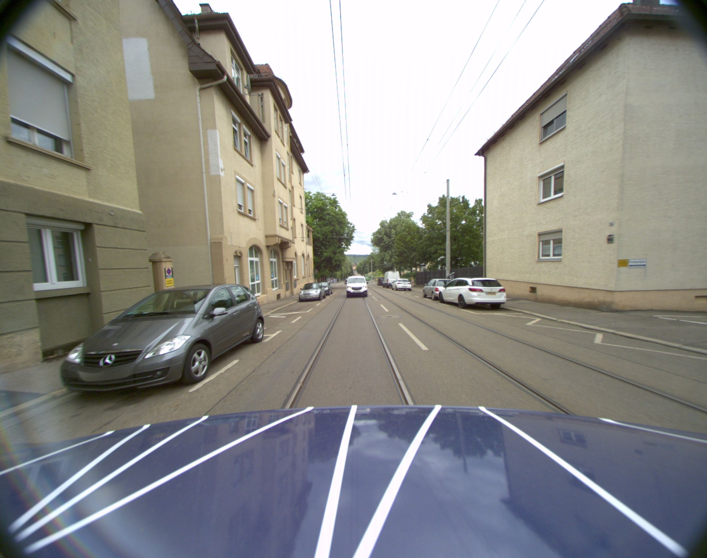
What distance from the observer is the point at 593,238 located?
927 centimetres

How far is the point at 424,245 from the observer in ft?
129

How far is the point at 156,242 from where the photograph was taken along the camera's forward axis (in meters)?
11.4

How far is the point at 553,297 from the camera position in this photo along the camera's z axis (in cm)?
1126

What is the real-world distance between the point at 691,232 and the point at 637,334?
208 inches

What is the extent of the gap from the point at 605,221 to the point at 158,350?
13.2 meters

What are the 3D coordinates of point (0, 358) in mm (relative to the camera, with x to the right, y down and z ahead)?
(-5947, 1288, 4162)

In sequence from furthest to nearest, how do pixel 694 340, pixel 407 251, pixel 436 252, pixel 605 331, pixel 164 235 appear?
pixel 407 251
pixel 436 252
pixel 164 235
pixel 605 331
pixel 694 340

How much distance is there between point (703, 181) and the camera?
8233mm

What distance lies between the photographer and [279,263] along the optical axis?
20.3 m

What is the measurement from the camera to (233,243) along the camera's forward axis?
40.7 ft

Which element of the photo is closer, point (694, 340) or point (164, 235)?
point (694, 340)

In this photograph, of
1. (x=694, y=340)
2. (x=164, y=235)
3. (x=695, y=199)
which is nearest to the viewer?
(x=694, y=340)

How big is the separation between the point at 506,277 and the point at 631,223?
6.61m

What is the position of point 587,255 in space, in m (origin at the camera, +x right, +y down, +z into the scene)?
(8.92, -1.01, 9.53)

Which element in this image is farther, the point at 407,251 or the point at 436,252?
the point at 407,251

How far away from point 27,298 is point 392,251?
53615 mm

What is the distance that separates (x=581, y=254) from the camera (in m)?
9.76

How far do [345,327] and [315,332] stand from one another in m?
1.10

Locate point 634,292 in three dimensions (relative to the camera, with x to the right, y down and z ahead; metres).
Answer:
(9.54, 0.38, 8.48)

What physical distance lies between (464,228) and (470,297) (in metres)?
27.0

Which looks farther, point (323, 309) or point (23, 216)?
point (323, 309)

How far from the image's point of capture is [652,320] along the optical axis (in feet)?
24.8
